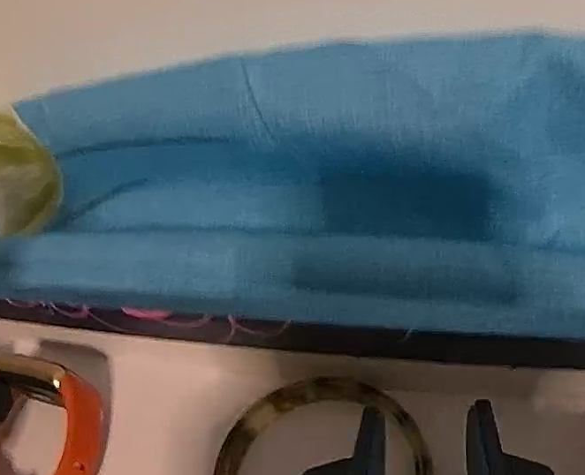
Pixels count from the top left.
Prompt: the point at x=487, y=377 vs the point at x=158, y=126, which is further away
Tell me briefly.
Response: The point at x=158, y=126 is further.

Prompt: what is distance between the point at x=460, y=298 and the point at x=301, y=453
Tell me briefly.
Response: About 2.6 inches.

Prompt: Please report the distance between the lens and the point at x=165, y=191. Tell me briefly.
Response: The depth is 10.4 inches.

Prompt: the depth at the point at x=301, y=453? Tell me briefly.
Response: Somewhere near 5.7 inches.

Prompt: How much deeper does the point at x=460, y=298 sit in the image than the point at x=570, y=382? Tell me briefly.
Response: The gap is 1.5 inches.

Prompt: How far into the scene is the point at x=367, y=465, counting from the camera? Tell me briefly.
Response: Roughly 3.6 inches.

